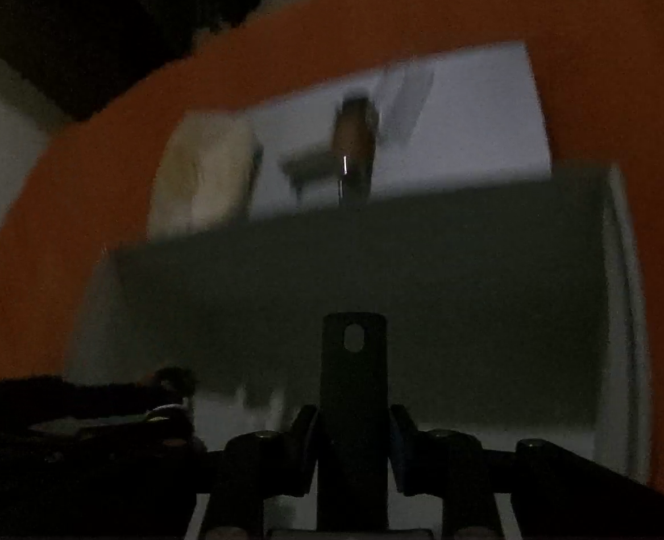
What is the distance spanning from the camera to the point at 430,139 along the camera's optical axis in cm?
35.1

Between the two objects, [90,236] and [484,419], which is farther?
[90,236]

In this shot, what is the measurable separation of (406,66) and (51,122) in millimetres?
1771

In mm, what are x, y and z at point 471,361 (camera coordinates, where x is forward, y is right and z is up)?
(271, 94, -61)

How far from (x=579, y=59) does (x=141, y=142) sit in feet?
2.452

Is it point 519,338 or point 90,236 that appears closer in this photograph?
point 519,338

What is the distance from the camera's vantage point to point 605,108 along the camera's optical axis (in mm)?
304

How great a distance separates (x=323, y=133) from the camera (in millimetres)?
423

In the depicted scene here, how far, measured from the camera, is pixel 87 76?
1.392m

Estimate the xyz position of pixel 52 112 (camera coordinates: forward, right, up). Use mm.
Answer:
(1486, -1245, 729)

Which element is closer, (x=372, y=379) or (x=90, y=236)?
(x=372, y=379)

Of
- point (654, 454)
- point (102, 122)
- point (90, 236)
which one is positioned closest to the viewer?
point (654, 454)

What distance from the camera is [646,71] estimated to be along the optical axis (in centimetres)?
29.7

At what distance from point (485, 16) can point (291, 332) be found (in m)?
0.446

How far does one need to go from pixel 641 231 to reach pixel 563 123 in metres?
0.126

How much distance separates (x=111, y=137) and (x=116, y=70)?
765 millimetres

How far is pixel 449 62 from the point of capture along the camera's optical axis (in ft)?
1.257

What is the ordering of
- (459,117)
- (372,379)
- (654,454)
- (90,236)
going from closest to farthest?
1. (372,379)
2. (654,454)
3. (459,117)
4. (90,236)

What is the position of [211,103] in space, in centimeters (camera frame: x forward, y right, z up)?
(66.5, -20.8, 28.6)

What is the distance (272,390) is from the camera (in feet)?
1.095

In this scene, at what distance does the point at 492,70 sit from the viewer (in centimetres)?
35.3

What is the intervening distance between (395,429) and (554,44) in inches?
17.66

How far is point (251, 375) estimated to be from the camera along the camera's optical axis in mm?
350
